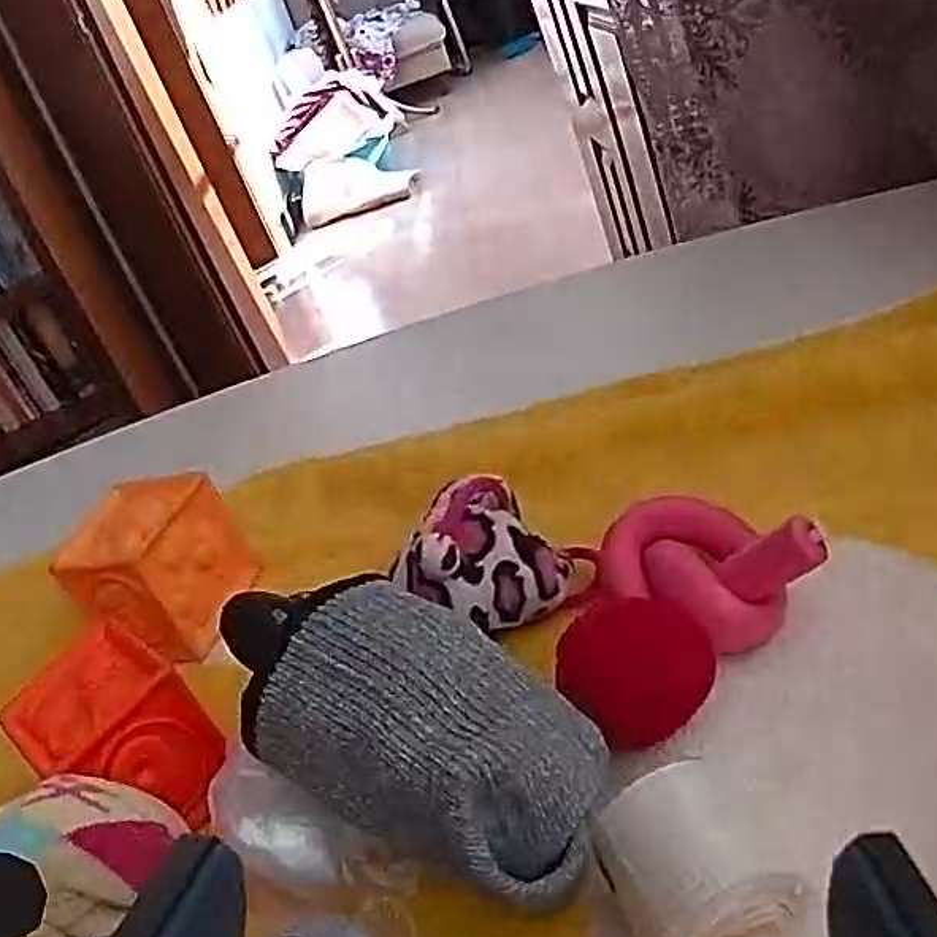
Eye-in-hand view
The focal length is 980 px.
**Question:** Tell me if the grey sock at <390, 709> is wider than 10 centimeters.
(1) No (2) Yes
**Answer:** 1

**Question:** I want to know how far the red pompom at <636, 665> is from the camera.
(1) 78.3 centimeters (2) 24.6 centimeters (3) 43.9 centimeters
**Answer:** 2

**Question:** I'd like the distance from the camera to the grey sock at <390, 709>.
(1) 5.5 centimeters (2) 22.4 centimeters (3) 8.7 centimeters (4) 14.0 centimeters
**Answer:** 2

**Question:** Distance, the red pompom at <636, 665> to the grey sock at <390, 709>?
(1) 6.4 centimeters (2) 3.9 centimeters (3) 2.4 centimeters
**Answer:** 1

